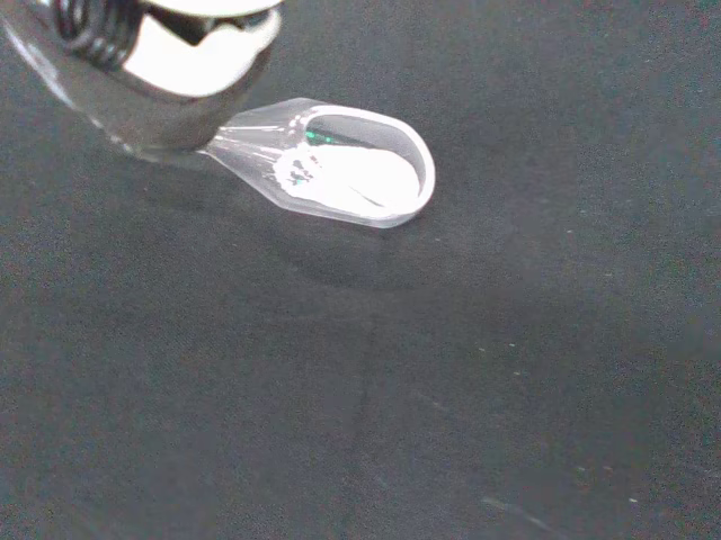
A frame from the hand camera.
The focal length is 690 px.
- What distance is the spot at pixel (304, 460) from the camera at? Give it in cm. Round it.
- 21 centimeters
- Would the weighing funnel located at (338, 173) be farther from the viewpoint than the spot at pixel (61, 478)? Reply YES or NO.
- YES
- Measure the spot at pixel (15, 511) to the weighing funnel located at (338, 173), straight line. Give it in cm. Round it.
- 14 centimeters
